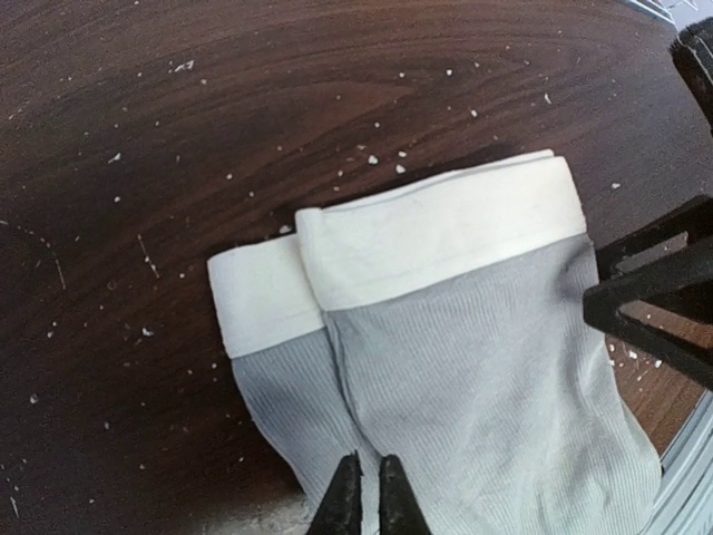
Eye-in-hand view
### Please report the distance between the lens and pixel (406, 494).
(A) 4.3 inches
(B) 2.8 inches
(B)

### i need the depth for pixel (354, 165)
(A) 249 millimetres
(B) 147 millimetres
(B)

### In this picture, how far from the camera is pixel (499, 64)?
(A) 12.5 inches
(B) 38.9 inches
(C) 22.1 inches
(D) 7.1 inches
(D)

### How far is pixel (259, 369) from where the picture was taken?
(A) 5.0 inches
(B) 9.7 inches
(A)

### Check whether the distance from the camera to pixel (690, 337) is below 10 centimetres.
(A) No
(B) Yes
(A)

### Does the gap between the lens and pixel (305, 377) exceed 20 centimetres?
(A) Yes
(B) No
(B)

